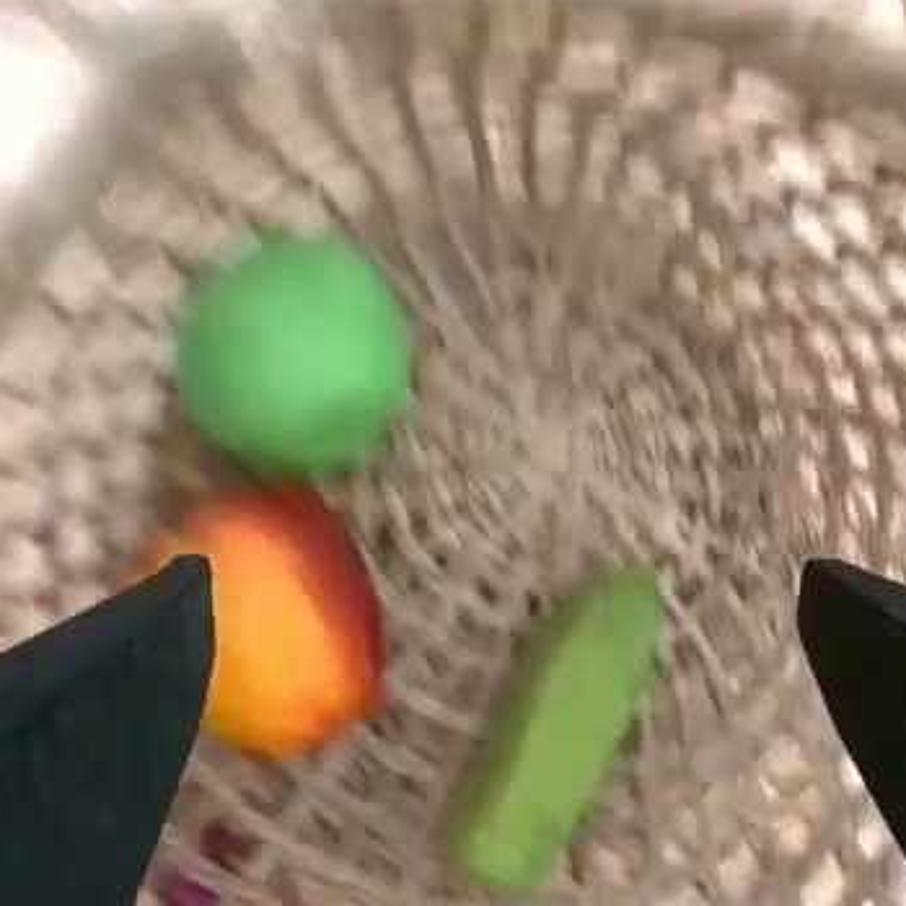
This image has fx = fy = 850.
Is the gripper's horizontal pixel coordinate larger or smaller than the green fruit seen at (296, 348)'s, when x is measured from the right edge of the camera image?
Answer: smaller
To blur out the part of the basket seen at (837, 319) for privacy, which half of the image should I blur, right or left?
Answer: right
Judging by the camera image, is 'the gripper is not to the left of the green fruit seen at (296, 348)' true or false?
Answer: true
